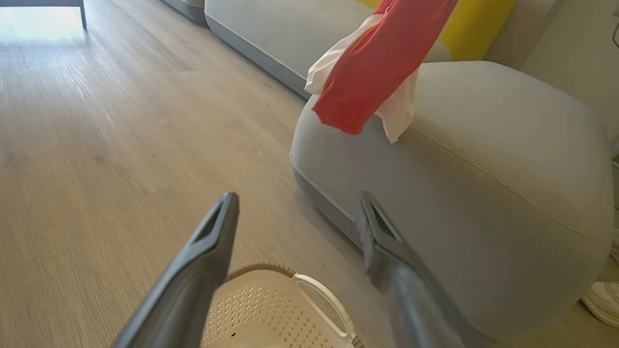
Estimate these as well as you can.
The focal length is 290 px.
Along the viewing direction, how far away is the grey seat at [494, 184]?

Approx. 0.425 meters

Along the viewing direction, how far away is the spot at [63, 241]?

Approx. 0.529 meters

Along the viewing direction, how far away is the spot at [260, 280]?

Approx. 0.447 meters

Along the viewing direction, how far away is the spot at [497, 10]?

Approx. 1.256 meters

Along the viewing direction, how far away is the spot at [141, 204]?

Approx. 0.636 meters

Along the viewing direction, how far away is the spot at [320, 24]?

Approx. 1.010 meters

